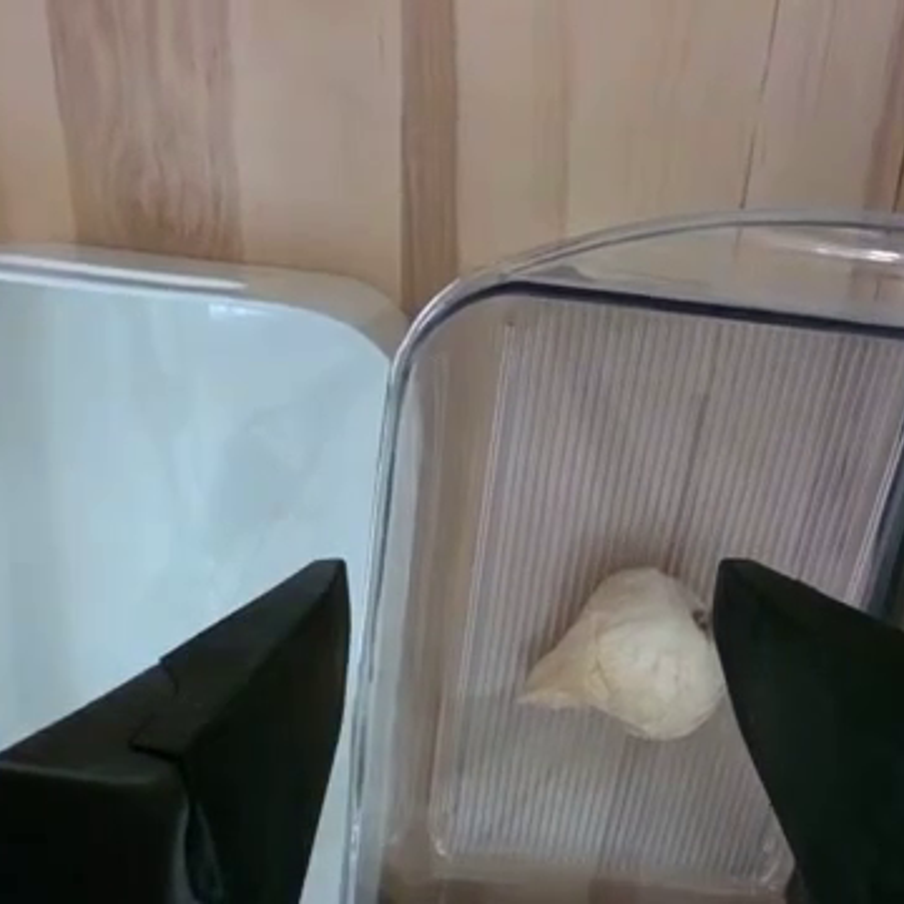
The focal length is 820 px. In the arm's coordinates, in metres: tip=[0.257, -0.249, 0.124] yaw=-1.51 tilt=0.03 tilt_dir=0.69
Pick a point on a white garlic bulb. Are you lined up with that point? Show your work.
White garlic bulb: at (631, 666)
Where the gripper would land: (502, 380)
Gap right in the image ≈ 0.036 m
Gap up in the image ≈ -0.073 m
Image right, in the arm's axes = (cos(yaw), sin(yaw)) = (cos(-1.51), sin(-1.51)) = (0.061, -0.998)
Image up, in the arm's axes = (-sin(yaw), cos(yaw)) = (0.998, 0.061)
Move = gap right * image right + gap up * image up = 0.036 * (0.061, -0.998) + (-0.073) * (0.998, 0.061) = (-0.071, -0.040) m
New position = tip + move = (0.257, -0.249) + (-0.071, -0.040) = (0.186, -0.289) m
Distance to move = sqrt((-0.071)^2 + (-0.040)^2) = 0.081 m
Lined up (within 0.02 m)? 0.081 >= 0.02, so no
